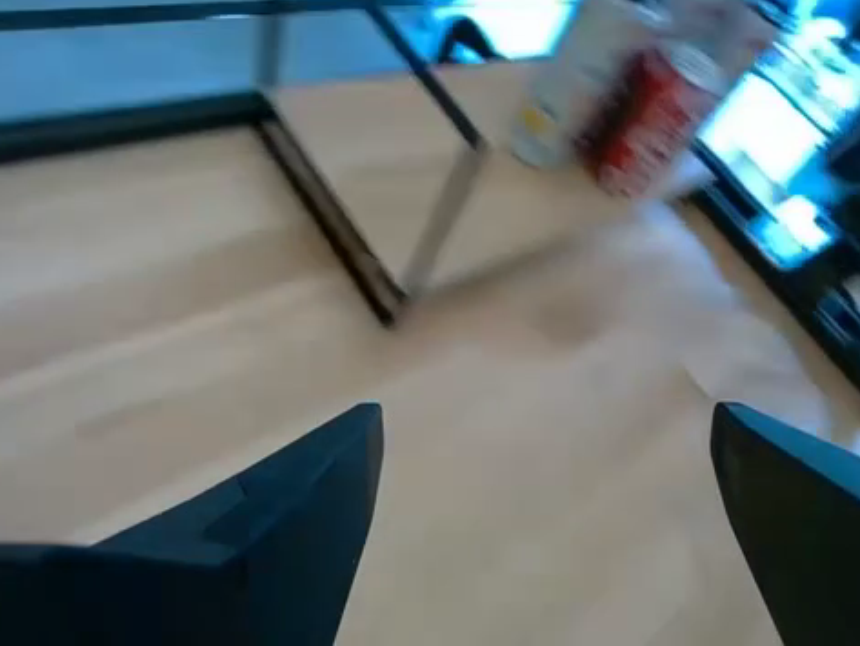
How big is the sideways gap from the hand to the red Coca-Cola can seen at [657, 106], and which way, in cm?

12.3 centimeters right

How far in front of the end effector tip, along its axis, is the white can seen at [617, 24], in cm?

about 37.4 centimeters

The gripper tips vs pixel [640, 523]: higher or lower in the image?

higher

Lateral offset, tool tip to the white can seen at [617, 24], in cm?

8.2 centimeters right

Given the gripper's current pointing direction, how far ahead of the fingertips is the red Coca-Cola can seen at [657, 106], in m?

about 0.400 meters

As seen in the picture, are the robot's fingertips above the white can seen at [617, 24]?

no

